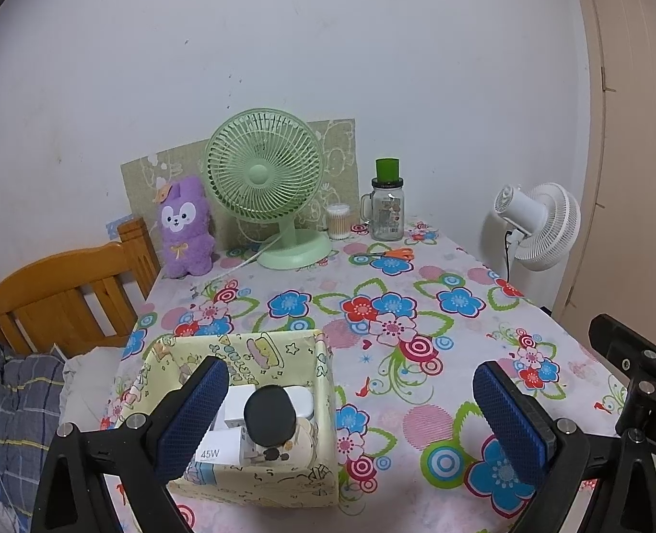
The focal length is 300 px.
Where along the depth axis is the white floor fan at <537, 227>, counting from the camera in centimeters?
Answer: 71.1
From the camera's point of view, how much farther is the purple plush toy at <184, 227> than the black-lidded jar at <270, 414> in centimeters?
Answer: 33.4
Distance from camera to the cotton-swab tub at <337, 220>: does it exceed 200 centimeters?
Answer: Nope
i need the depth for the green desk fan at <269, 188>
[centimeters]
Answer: 49.3
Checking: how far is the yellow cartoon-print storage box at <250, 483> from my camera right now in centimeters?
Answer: 16.3
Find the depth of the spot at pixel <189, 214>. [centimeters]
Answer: 60.2
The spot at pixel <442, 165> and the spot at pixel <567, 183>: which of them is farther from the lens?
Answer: spot at pixel <567, 183>
